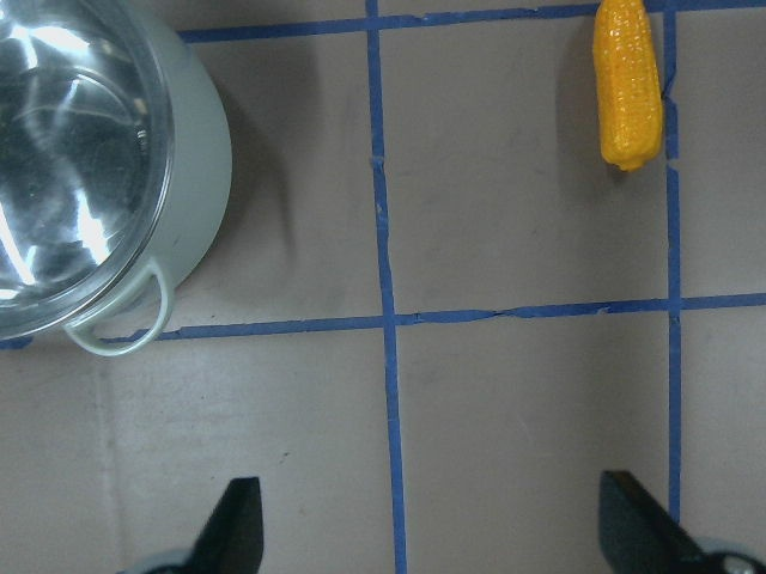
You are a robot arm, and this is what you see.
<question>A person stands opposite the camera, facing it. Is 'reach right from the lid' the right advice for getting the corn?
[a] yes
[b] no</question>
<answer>b</answer>
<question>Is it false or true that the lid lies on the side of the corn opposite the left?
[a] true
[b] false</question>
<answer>b</answer>
